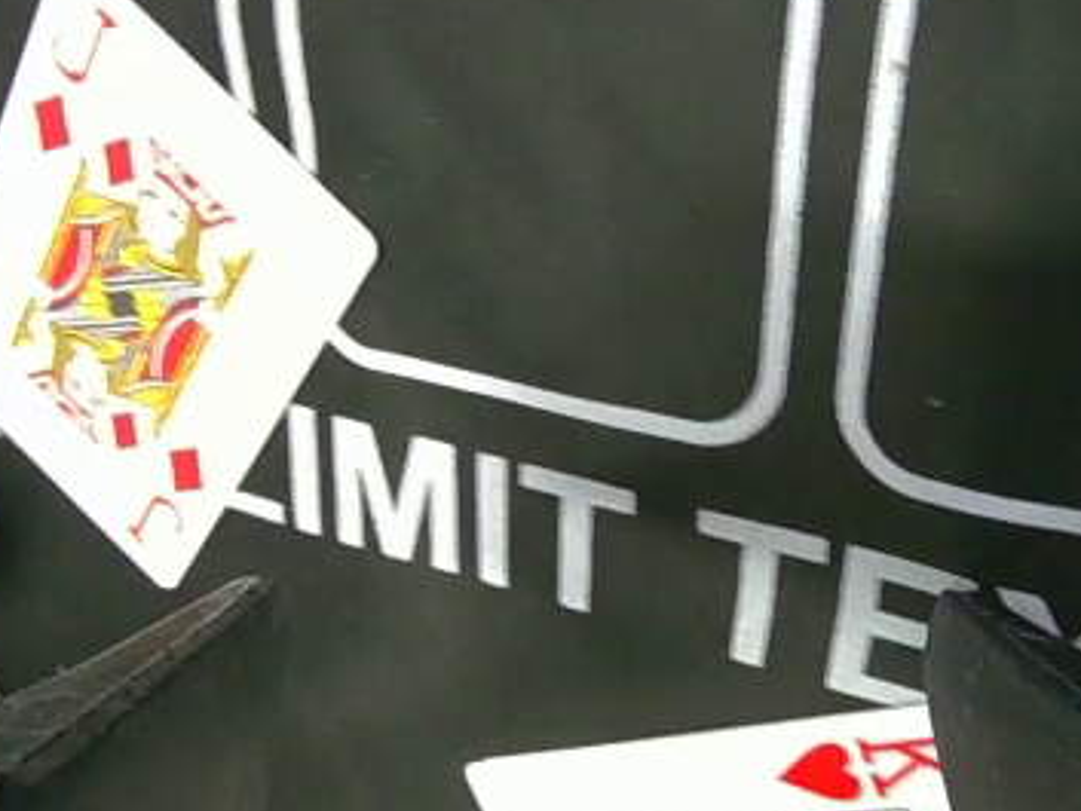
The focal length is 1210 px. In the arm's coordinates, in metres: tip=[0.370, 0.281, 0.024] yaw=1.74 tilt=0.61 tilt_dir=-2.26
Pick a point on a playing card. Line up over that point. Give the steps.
Playing card: at (160, 270)
Where the gripper would land: (666, 553)
Offset right in the image ≈ -0.084 m
Offset up in the image ≈ 0.030 m
Image right, in the arm's axes = (cos(yaw), sin(yaw)) = (cos(1.74), sin(1.74)) = (-0.168, 0.986)
Image up, in the arm's axes = (-sin(yaw), cos(yaw)) = (-0.986, -0.168)
Move = offset right × image right + offset up × image up = -0.084 × (-0.168, 0.986) + 0.030 × (-0.986, -0.168) = (-0.015, -0.088) m
Goal = tip + move = (0.370, 0.281) + (-0.015, -0.088) = (0.355, 0.193) m
Distance to move = √((-0.015)² + (-0.088)²) = 0.089 m
Lined up before moving (within 0.02 m)? 0.089 ≥ 0.02, so no
